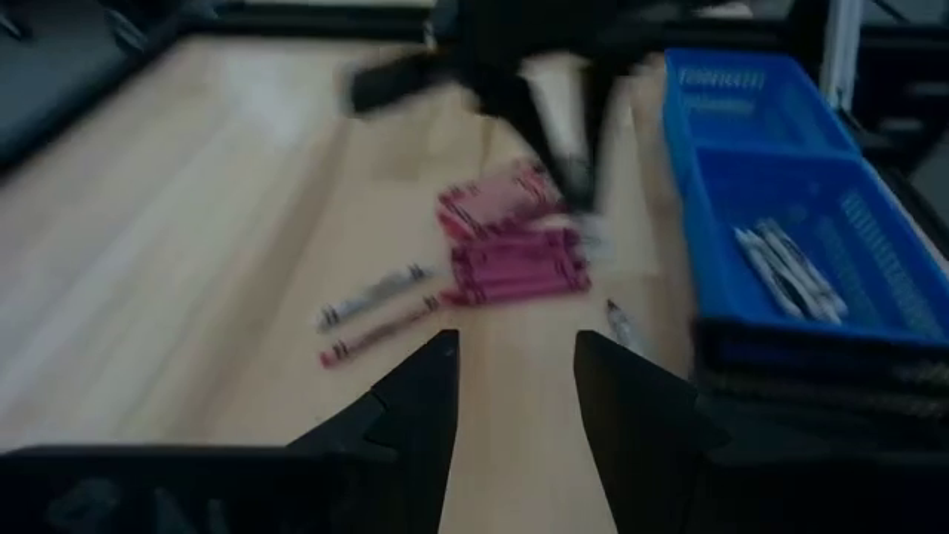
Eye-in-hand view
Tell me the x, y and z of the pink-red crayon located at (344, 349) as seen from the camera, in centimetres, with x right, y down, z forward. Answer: -7.6, 4.5, 27.6
